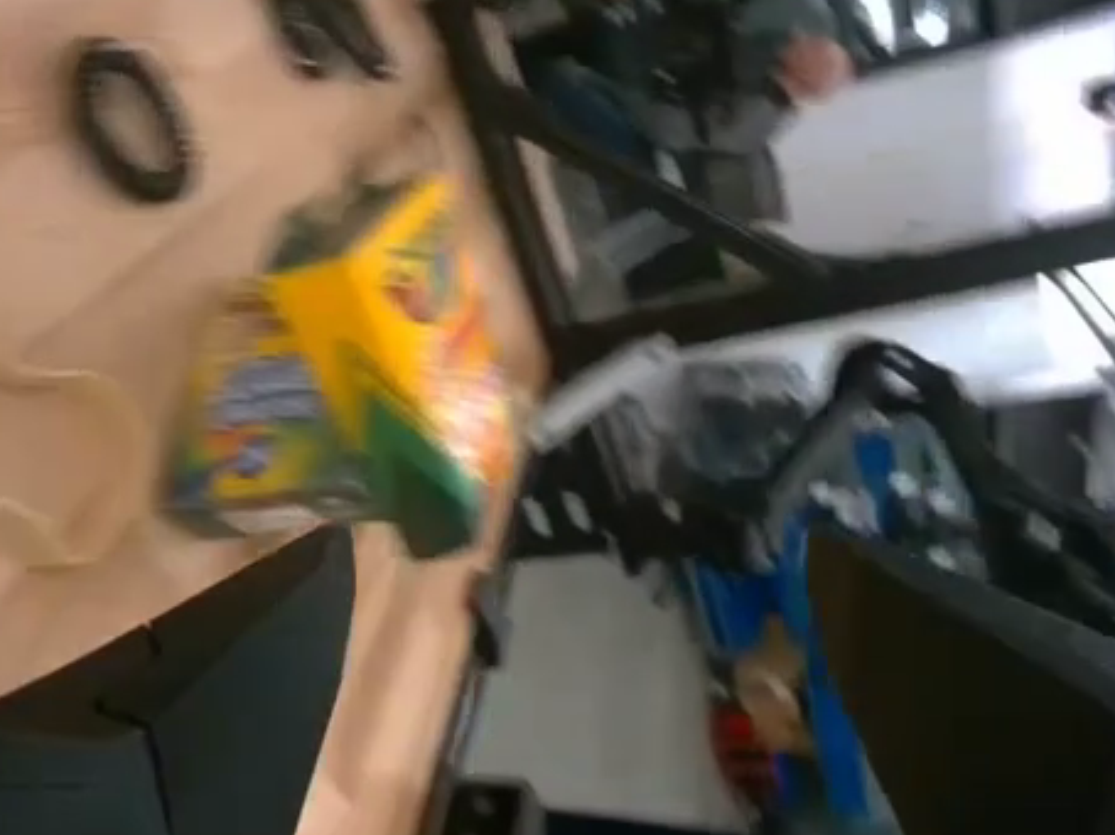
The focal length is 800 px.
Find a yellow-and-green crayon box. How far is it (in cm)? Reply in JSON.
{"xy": [347, 423], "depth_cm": 22.5}
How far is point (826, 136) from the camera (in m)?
3.834
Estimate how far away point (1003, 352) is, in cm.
397.9
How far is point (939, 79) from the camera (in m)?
3.641
